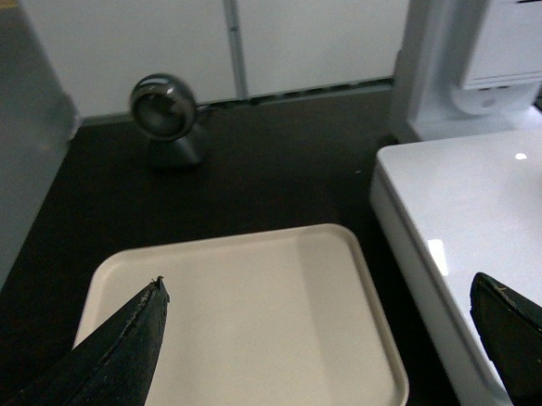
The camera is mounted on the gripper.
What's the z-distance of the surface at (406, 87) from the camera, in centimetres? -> 50.4
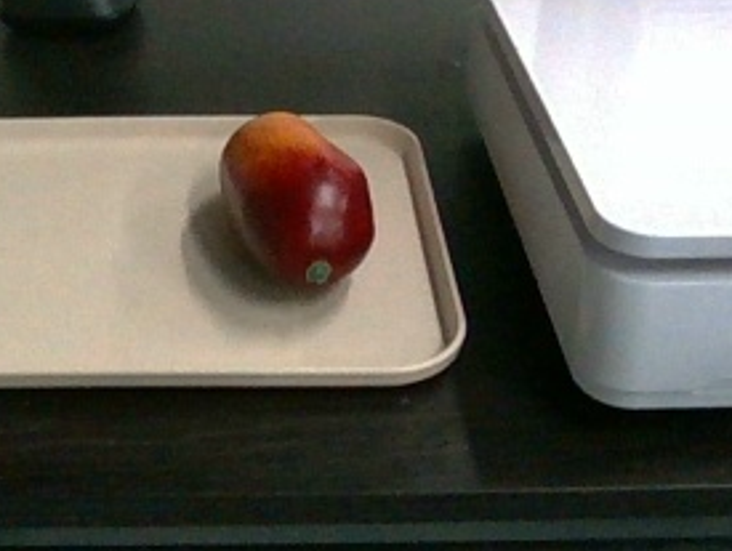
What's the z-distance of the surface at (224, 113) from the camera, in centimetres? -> 63.1
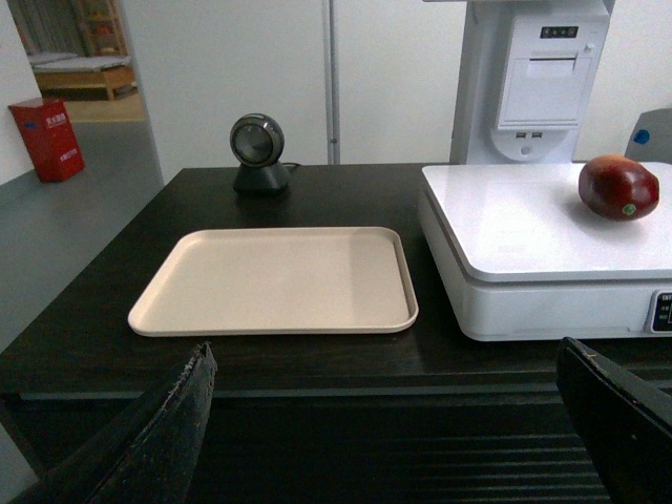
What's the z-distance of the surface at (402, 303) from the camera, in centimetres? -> 46.5
